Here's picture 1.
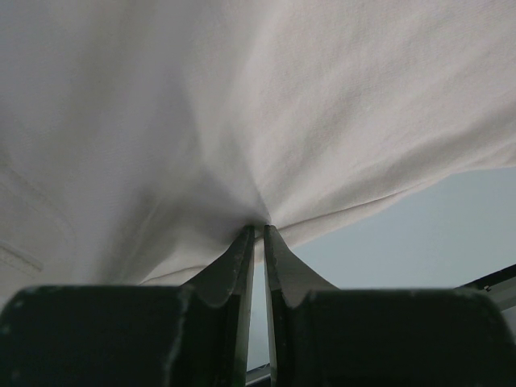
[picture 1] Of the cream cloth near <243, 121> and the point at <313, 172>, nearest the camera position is the cream cloth near <243, 121>.
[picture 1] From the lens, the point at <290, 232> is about 6 inches away.
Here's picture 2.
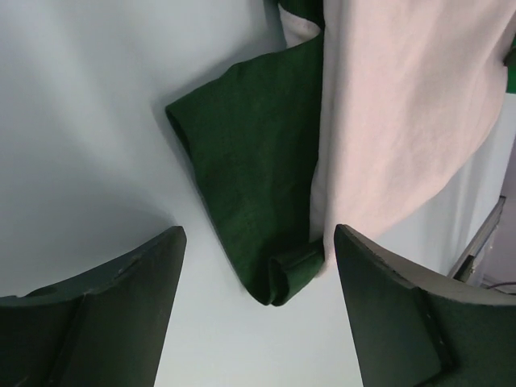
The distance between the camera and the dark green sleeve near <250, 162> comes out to 6 inches.
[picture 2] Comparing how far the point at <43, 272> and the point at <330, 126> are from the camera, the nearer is the point at <43, 272>.
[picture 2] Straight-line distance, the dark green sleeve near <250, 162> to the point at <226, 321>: 4 inches.
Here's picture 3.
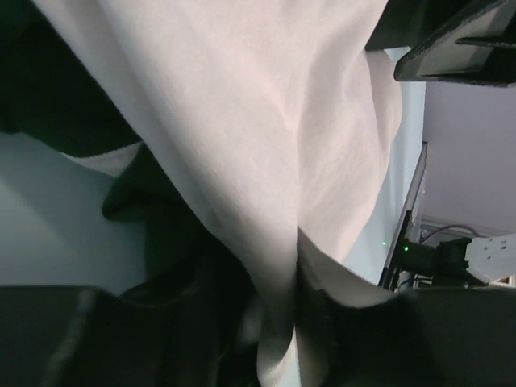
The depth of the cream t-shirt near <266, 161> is 4 inches.
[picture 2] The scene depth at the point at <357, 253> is 5 inches.
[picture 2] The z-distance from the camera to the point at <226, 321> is 8 inches.
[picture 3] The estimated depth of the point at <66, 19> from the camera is 3 inches.
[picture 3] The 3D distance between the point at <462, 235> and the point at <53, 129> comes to 40 inches.
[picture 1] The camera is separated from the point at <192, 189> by 5 inches.
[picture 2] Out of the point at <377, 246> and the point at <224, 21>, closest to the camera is the point at <377, 246>.
